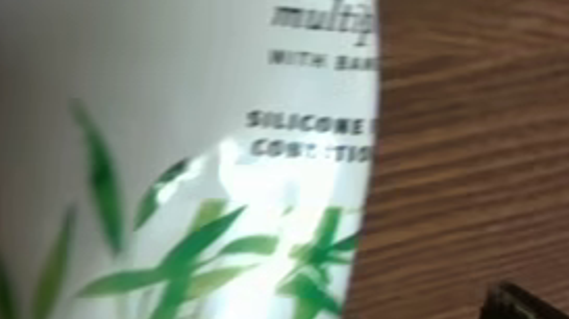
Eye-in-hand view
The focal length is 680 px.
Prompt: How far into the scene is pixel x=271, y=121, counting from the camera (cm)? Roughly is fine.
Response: 9 cm

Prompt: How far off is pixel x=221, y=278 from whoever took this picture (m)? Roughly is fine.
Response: 0.09 m

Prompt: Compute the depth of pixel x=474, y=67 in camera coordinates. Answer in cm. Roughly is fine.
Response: 16 cm

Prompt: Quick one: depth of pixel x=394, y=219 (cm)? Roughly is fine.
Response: 16 cm

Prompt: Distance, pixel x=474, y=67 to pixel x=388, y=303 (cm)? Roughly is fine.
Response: 6 cm

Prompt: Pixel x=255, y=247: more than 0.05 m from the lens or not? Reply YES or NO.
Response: YES

